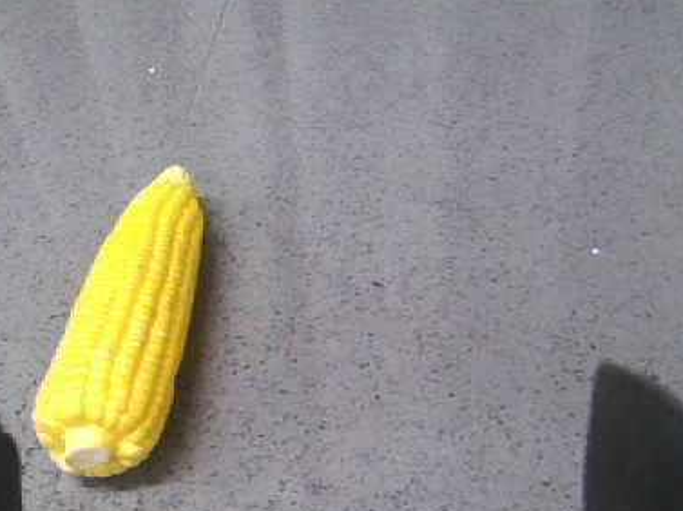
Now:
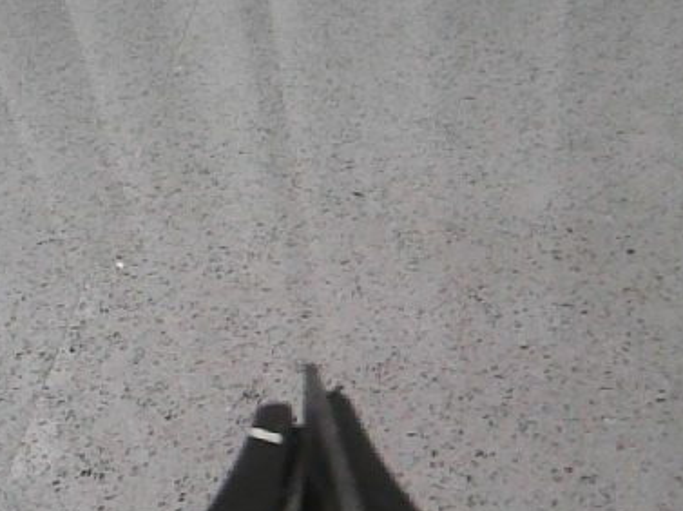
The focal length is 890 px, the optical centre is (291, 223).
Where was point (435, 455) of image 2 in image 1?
out of view
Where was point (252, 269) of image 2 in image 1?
[269, 365]
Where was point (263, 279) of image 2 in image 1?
[280, 379]
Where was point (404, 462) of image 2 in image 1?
out of view
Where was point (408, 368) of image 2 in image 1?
[428, 499]
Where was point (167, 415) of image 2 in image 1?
out of view
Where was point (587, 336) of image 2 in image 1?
hidden
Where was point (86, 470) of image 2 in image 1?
out of view
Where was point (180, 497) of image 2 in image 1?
out of view
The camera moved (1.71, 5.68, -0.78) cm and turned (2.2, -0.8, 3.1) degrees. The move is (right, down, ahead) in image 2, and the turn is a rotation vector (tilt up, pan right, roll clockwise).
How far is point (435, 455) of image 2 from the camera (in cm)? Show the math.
Match in image 1: out of view, so can't triangulate
Depth ≈ 29.9 cm
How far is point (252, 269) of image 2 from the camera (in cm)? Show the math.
Match in image 1: (269, 365)
Lens distortion: small
Corrected for the turn = (269, 365) rotated by (-2.2, 0.8, -3.1) degrees = (290, 401)
Disparity in y = 401 - 269 = 132 px
Pixels from centre = 401 - 223 = 178 px
Depth = (focal length · move down - pixels from centre · move ahead) / disparity = (890 · 5.68 - 178 · (-0.78)) / 132 = (5055.2 - (-138.84)) / 132 = 5194.04 / 132 = 39.3 cm
